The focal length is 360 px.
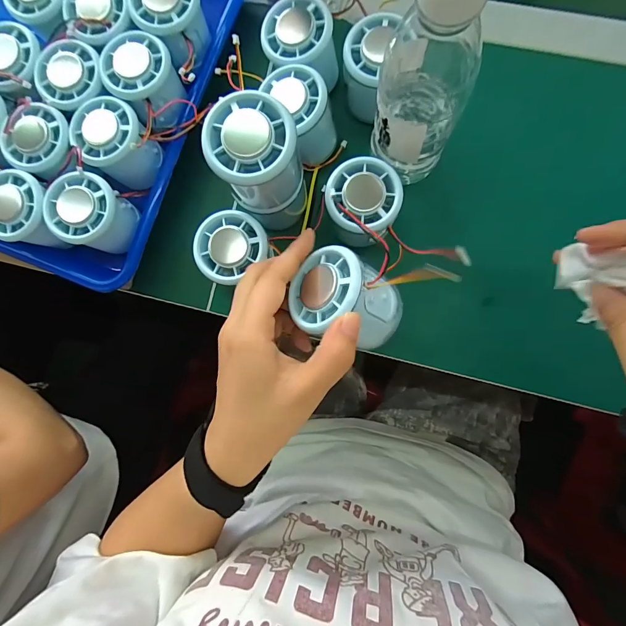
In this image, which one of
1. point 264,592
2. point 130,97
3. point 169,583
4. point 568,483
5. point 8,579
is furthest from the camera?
point 568,483

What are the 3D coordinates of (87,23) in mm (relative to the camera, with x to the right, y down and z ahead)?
(-181, -233, 291)

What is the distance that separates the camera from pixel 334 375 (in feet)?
0.667

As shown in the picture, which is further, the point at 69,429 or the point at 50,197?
the point at 69,429

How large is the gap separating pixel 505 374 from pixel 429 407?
198 millimetres

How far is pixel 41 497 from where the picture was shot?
1.049 feet

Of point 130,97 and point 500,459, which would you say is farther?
point 500,459

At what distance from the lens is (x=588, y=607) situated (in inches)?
30.68

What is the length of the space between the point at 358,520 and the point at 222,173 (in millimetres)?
312

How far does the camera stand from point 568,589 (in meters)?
0.814

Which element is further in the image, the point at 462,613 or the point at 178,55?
the point at 178,55

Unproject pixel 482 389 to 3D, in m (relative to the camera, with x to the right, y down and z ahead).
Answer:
(0.221, 0.099, 0.470)

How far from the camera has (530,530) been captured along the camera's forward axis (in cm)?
89.0

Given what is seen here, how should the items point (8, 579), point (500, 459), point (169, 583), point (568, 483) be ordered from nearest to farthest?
point (169, 583), point (8, 579), point (500, 459), point (568, 483)

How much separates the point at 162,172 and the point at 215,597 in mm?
318

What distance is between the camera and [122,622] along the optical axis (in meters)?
0.222

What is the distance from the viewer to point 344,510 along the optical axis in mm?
334

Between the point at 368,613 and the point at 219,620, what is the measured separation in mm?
89

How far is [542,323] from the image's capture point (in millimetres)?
304

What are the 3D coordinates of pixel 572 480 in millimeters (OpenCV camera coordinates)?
(610, 394, 849)

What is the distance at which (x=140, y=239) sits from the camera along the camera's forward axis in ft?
1.007

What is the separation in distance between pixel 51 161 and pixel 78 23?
11.3cm

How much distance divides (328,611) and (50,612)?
0.540 ft
